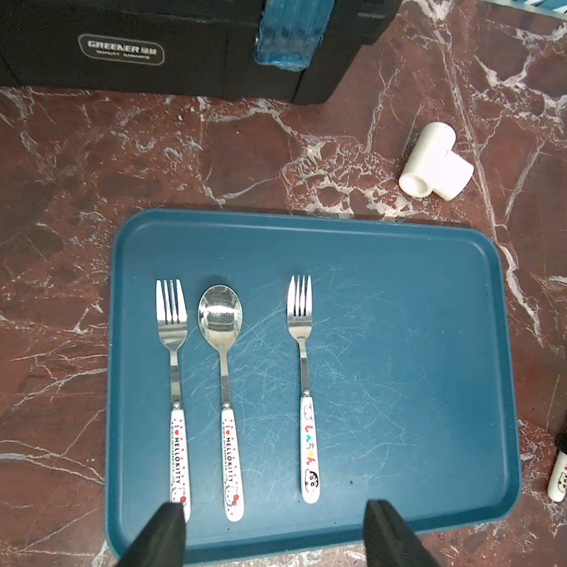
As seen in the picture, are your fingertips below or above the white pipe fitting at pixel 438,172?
Below
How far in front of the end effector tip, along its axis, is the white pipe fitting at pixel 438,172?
304 mm
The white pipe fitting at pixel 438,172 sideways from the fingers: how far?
Right 160 mm
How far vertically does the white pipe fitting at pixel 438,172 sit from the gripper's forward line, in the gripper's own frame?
Up 48 mm
